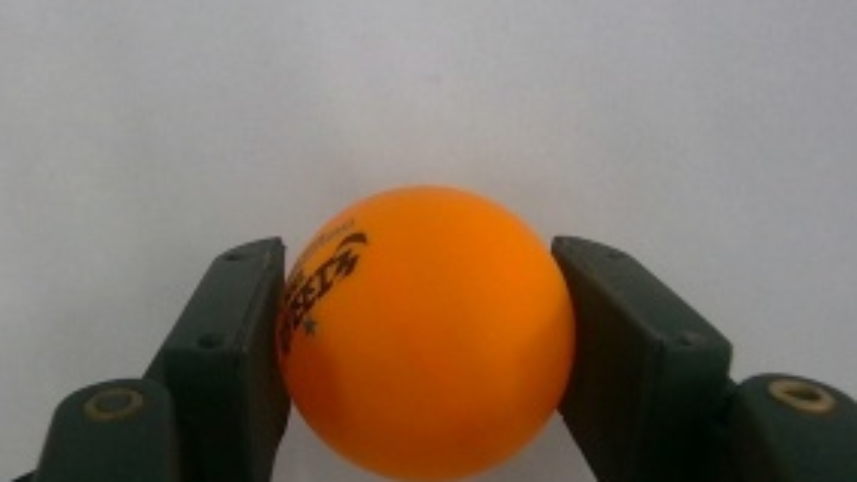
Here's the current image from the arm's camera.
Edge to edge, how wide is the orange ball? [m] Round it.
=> 0.04
